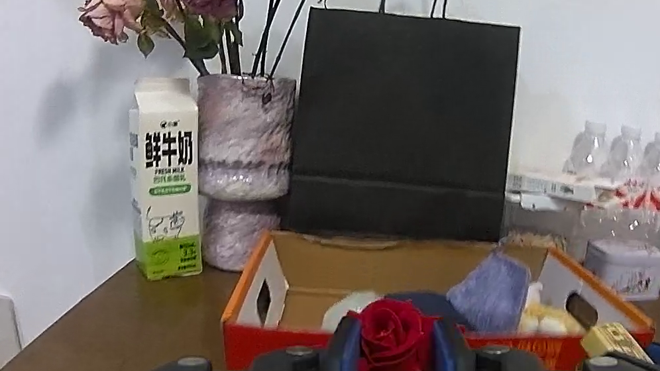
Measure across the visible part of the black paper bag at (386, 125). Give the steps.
Actual span ≈ 25.5 cm
Endpoints: (294, 117), (509, 137)
Span in the image = √((509 - 294)² + (137 - 117)²) = 216 px
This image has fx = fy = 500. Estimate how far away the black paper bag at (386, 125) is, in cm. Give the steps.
Depth = focal length × actual span / span in the image = 500 × 25.5 / 216 = 59.0 cm
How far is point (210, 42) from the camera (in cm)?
54.4
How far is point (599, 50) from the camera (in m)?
0.677
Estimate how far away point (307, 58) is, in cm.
55.9
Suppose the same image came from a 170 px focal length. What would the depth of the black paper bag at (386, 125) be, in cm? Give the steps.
Depth = focal length × actual span / span in the image = 170 × 25.5 / 216 = 20.1 cm
